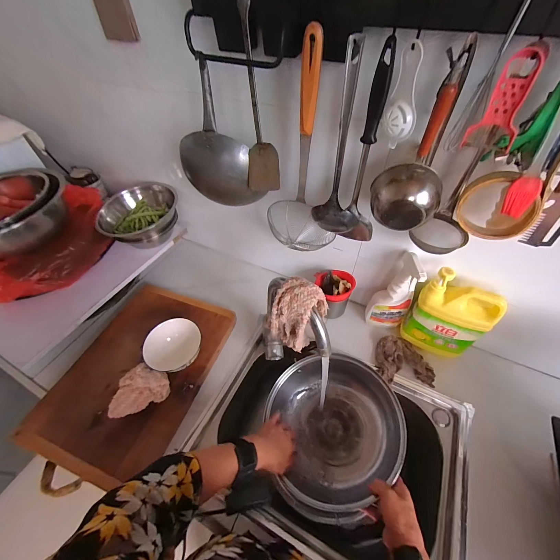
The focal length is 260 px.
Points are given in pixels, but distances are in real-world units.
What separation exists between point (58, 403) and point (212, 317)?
1.219 feet

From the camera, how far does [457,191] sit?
0.407 meters

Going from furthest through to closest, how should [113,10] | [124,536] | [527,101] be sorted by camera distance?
1. [113,10]
2. [527,101]
3. [124,536]

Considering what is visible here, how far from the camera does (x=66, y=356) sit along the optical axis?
0.715 meters

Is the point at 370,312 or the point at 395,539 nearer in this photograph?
the point at 395,539

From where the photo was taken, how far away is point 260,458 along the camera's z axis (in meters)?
0.447

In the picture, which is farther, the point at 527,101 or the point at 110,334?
the point at 110,334

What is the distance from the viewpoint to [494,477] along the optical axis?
58.0 cm

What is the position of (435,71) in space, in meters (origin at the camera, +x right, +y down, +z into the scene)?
(0.219, -0.293, 0.369)

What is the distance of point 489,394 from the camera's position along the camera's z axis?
0.639m

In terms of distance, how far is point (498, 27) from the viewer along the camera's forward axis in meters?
0.285

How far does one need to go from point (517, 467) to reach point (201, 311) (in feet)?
2.647

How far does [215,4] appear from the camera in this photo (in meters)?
0.407

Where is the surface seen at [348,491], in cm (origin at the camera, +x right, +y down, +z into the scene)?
(12.9, 40.1, 49.7)

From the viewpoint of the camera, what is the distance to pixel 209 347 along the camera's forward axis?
66.1 cm

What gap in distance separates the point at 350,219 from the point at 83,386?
2.271 feet

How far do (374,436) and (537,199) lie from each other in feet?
1.601

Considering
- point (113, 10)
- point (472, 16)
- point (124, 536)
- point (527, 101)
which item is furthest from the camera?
point (113, 10)

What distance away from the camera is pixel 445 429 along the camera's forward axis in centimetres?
57.2

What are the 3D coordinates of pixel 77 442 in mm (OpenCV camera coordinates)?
(-418, 334, 539)

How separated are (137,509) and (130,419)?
0.314 m

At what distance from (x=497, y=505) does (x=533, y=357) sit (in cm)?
37.6

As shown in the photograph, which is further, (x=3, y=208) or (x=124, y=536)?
(x=3, y=208)
